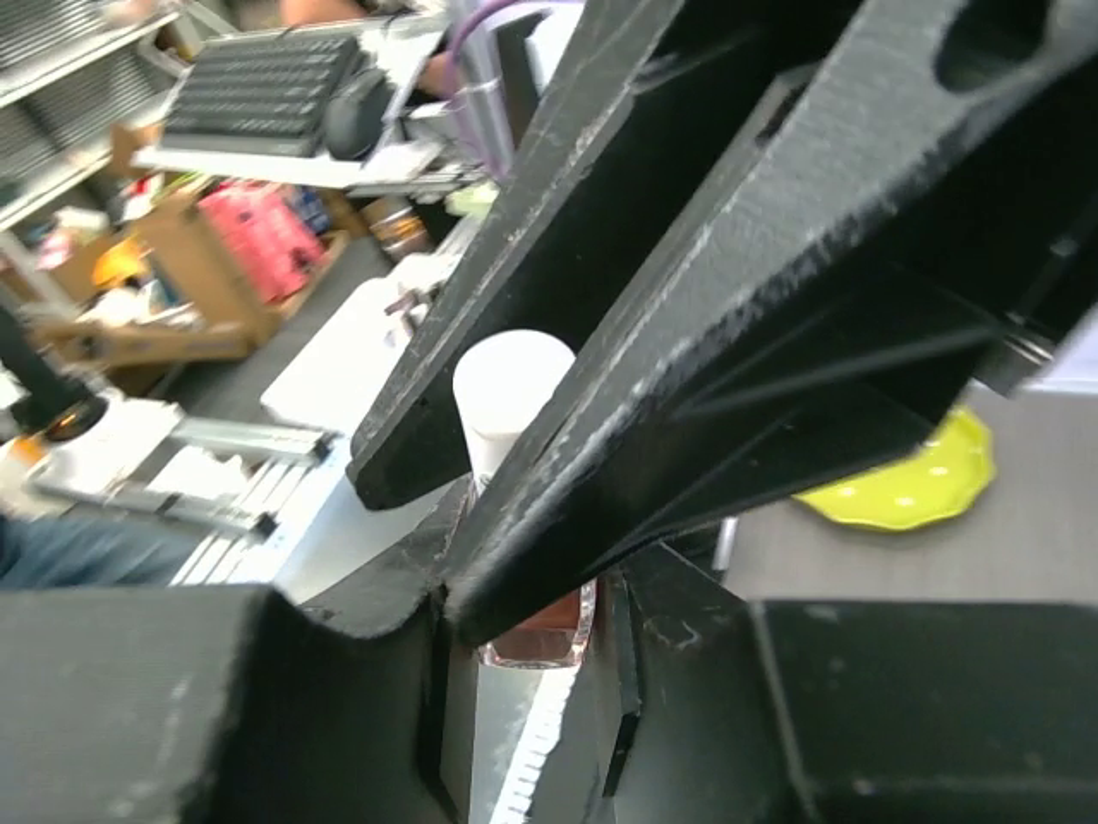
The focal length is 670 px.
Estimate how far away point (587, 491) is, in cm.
7.5
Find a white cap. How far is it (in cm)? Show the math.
Location: (508, 376)
Edge pixels: (455, 368), (529, 424)
Apparent size = √((529 − 455)² + (424 − 368)²) = 93 px
True size ≈ 1.2 cm
Distance = focal length × true size ÷ apparent size = 670 × 1.2 ÷ 93 = 8.6 cm
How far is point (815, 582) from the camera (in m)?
0.58
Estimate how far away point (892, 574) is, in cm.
57.3
